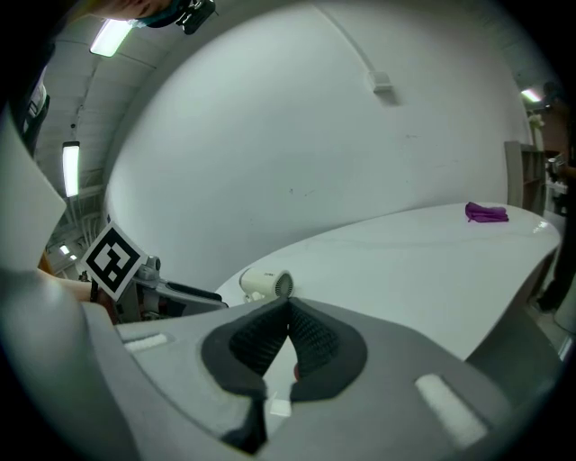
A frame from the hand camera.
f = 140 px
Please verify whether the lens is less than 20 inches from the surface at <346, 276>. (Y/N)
Y

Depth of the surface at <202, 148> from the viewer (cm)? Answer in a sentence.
The surface at <202, 148> is at a depth of 62.4 centimetres.

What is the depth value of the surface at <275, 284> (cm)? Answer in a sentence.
The distance from the camera to the surface at <275, 284> is 25.8 centimetres.

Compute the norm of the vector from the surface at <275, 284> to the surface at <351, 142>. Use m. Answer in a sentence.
distance from the surface at <275, 284> to the surface at <351, 142> is roughly 0.601 metres

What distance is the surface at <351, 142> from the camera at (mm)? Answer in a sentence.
Along the camera's viewing axis, the surface at <351, 142> is 482 millimetres out.

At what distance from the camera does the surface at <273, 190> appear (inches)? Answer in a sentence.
The surface at <273, 190> lies at roughly 24.5 inches from the camera.

